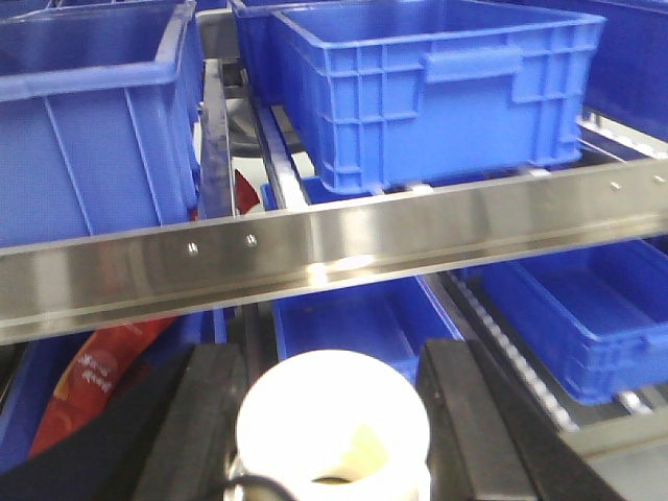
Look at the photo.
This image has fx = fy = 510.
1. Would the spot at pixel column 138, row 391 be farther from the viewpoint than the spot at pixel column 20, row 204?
no
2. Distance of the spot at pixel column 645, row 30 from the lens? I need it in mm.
698 mm, roughly.
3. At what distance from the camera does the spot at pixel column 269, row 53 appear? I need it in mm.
Somewhere near 913 mm.
